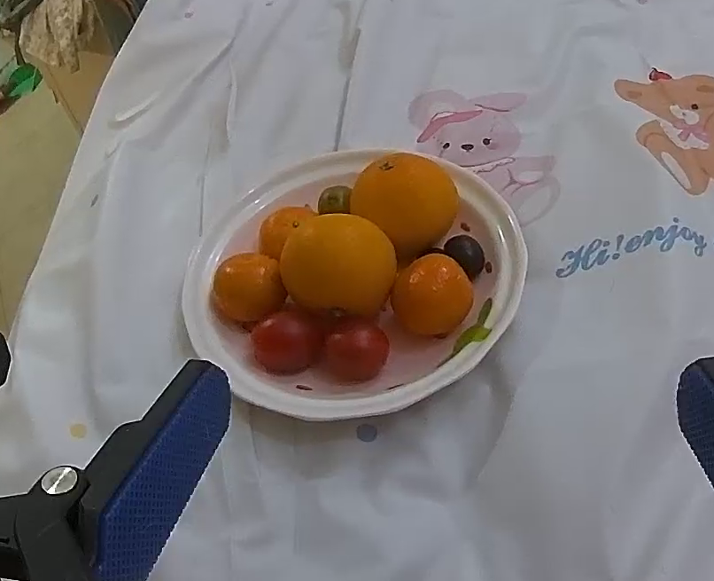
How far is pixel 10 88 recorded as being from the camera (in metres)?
2.140

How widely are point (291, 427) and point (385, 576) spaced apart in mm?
89

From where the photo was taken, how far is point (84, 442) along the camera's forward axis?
27.5 cm

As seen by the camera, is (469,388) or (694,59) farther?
(694,59)

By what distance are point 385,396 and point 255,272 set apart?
102mm

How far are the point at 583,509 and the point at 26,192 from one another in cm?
177.2

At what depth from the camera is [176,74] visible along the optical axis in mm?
483

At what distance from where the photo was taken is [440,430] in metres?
0.258

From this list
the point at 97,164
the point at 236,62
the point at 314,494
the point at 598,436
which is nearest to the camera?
the point at 598,436

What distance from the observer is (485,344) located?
0.256 meters

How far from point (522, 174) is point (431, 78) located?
0.485ft

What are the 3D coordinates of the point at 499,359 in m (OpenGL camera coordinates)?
(0.071, -0.036, -0.268)

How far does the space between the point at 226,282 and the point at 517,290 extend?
6.23 inches

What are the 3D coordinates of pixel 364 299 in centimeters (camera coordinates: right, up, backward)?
(0.4, -0.5, -27.9)

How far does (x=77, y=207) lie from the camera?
395 mm

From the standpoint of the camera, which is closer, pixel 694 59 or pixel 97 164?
pixel 694 59

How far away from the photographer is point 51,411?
0.929 ft

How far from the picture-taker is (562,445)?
8.94 inches

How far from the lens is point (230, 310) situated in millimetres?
302

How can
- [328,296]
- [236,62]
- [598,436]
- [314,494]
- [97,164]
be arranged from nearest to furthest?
[598,436]
[314,494]
[328,296]
[97,164]
[236,62]

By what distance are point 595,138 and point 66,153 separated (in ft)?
5.526

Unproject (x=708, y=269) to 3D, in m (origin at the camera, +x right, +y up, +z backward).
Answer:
(0.192, 0.006, -0.257)

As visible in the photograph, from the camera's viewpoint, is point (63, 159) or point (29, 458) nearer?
point (29, 458)
